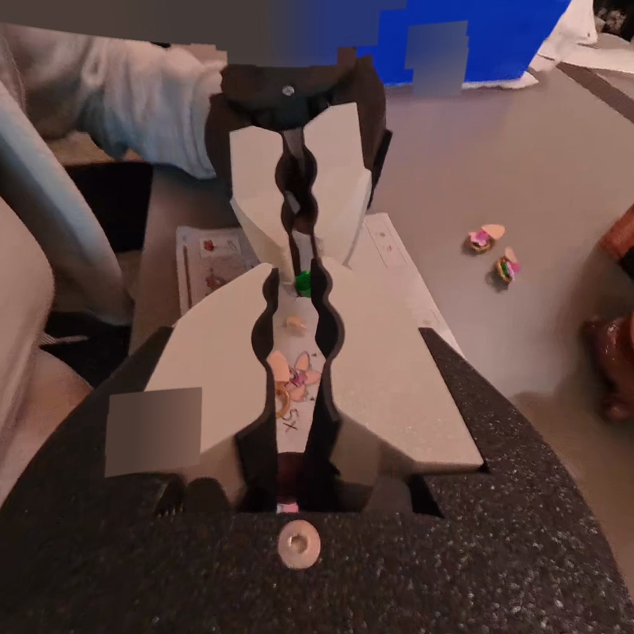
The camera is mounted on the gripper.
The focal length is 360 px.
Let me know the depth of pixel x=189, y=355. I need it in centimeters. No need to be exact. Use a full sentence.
Relative to the camera, pixel x=189, y=355 sits at a depth of 8 cm.
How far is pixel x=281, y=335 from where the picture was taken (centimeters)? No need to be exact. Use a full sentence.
Pixel x=281, y=335 lies at roughly 24 cm from the camera.
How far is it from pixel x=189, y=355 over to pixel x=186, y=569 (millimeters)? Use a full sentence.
The estimated distance from pixel x=186, y=569 to pixel x=189, y=355 is 45 mm.
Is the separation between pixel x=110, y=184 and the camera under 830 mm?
Yes.
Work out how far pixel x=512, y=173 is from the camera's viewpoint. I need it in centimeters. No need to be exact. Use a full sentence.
From where the picture was taken, pixel x=512, y=173 is about 37 cm away.
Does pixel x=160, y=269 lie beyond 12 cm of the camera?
Yes.
